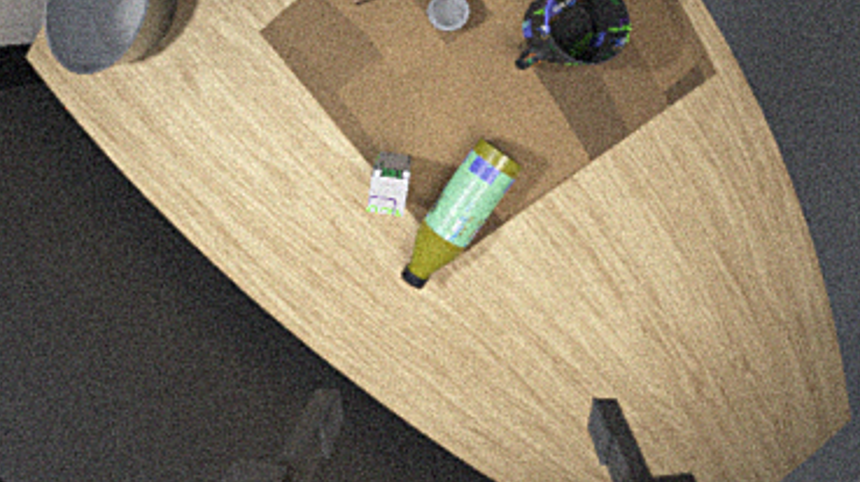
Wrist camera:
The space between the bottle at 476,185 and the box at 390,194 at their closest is 2.8cm.
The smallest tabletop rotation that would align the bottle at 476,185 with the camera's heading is 37 degrees.
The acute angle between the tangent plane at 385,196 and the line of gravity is 90 degrees.
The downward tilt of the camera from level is 69 degrees.
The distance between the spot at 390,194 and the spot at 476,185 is 8.4cm.
